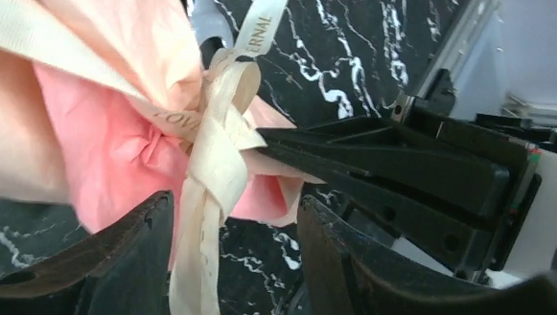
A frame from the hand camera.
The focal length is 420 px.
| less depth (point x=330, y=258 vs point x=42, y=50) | Point x=330, y=258. |
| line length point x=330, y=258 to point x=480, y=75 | 0.69 metres. |
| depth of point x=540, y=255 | 0.18 metres. |
